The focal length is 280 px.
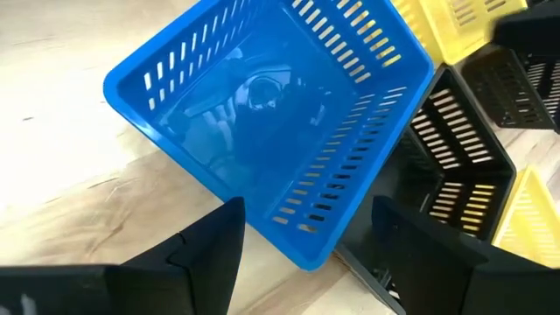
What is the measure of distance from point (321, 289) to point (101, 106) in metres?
0.173

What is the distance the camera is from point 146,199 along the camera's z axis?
0.489ft

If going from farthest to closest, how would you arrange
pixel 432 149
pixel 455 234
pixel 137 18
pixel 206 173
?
pixel 432 149 > pixel 137 18 > pixel 206 173 > pixel 455 234

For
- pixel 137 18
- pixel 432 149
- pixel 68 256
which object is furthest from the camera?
pixel 432 149

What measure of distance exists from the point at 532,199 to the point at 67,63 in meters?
0.354

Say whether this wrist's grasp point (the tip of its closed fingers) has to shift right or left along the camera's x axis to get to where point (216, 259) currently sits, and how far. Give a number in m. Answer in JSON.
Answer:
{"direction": "left", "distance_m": 0.027}

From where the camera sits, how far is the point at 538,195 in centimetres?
24.2

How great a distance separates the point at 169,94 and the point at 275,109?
6.8 centimetres

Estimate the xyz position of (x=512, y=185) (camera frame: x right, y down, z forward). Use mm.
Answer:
(179, 19, 219)

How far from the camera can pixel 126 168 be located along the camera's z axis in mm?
146

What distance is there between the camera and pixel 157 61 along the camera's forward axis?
112 millimetres

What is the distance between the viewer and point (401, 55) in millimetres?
187

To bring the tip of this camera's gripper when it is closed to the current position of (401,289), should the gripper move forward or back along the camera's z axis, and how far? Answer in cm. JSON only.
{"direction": "back", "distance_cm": 2.4}

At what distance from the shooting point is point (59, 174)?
0.133 m

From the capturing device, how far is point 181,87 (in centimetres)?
15.5

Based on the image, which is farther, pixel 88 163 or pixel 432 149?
pixel 432 149

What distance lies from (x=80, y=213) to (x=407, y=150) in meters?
0.235

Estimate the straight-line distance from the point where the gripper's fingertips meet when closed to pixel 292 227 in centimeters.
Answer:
4.5

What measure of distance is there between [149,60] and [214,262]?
0.079 meters

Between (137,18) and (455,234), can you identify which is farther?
(137,18)

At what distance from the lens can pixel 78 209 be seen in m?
0.135

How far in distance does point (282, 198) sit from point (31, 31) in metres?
0.155

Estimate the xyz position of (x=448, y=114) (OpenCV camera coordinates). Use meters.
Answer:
(0.129, -0.036, 0.220)

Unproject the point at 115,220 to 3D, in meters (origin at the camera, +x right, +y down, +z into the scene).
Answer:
(-0.084, 0.030, 0.141)

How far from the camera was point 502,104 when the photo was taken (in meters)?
0.291

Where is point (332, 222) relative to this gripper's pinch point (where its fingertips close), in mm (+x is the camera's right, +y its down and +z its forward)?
(14, 11, 27)

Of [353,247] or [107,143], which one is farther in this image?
[353,247]
